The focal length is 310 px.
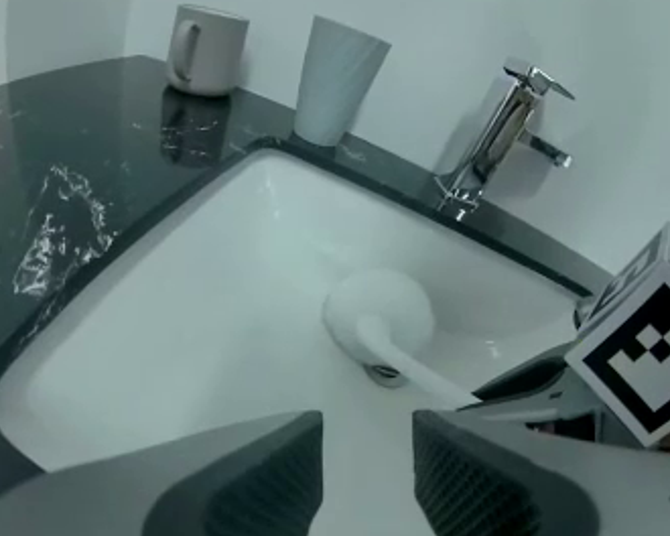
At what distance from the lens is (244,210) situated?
0.940ft

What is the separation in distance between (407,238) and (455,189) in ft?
0.337

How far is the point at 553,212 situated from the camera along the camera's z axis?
39.5 centimetres

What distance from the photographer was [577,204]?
1.230 feet

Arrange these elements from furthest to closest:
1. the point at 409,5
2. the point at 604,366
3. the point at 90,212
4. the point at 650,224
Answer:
1. the point at 650,224
2. the point at 409,5
3. the point at 90,212
4. the point at 604,366

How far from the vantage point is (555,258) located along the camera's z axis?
13.87 inches

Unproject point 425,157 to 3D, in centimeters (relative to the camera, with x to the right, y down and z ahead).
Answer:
(12.6, -15.7, 40.6)

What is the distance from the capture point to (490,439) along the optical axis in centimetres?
7.5

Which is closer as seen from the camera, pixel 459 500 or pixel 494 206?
pixel 459 500

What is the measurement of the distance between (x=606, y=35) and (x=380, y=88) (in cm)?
30.2

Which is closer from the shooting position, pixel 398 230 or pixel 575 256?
pixel 398 230

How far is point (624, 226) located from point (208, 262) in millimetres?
579

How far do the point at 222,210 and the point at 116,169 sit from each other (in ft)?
0.297

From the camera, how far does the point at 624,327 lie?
0.111 m

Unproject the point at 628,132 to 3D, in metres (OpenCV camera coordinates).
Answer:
(0.397, -0.186, 0.290)

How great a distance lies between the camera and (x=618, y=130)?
0.294m

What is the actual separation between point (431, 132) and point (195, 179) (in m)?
0.308

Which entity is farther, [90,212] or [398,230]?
[398,230]

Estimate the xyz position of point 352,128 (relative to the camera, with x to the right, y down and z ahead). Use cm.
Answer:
(2.2, -19.5, 40.7)

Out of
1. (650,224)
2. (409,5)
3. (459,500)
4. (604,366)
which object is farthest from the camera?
(650,224)

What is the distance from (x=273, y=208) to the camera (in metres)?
0.320

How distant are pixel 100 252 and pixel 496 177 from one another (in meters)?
0.447

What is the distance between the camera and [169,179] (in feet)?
0.691
